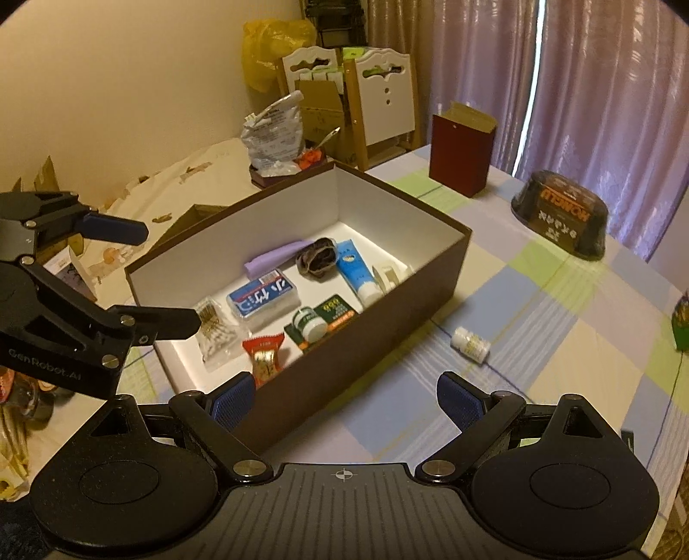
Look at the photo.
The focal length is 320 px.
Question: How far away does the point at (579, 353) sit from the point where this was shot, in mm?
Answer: The depth is 350 mm.

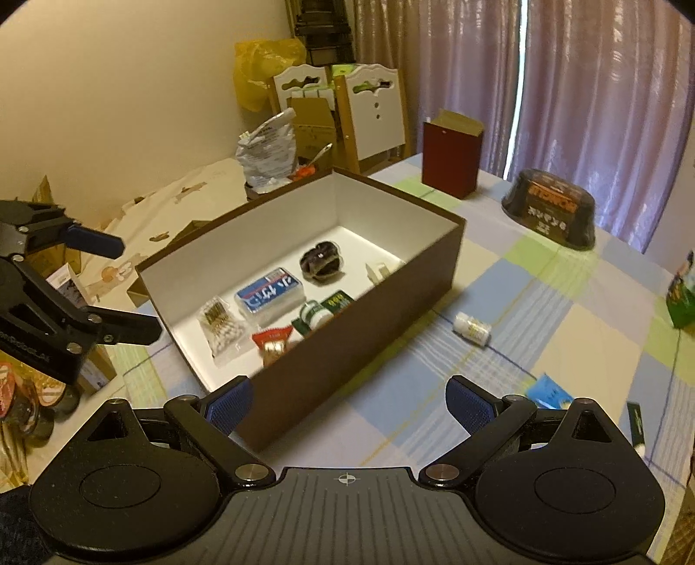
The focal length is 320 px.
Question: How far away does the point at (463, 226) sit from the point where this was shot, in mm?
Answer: The depth is 370 mm.

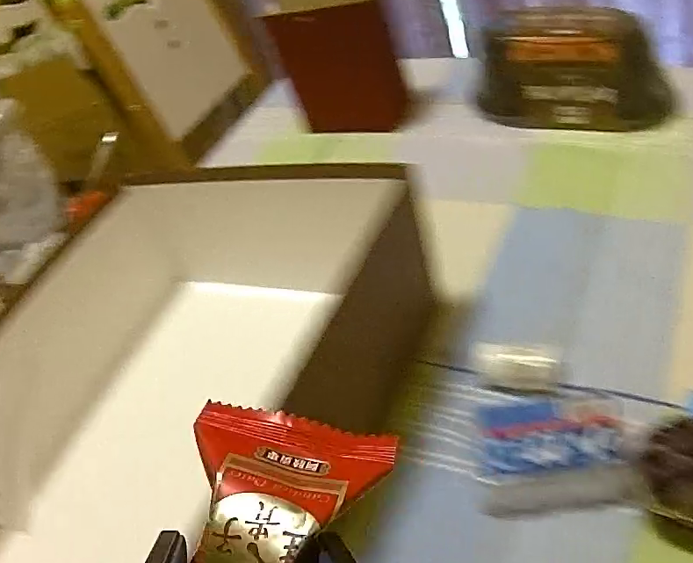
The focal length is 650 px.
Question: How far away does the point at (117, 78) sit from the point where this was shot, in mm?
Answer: The depth is 1180 mm.

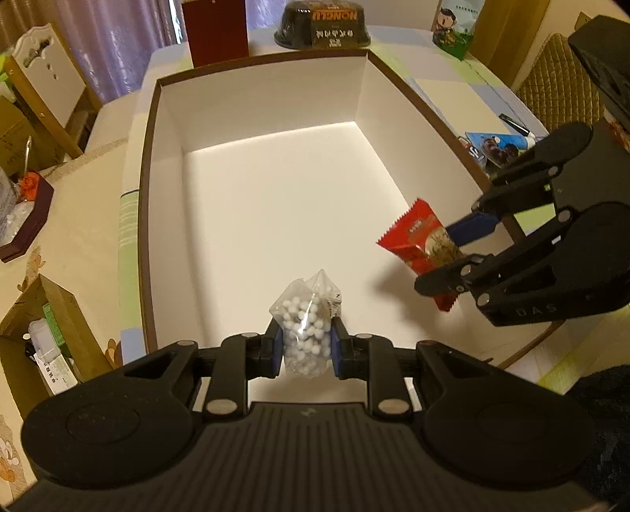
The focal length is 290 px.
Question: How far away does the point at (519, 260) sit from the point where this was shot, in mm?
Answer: The depth is 113 mm.

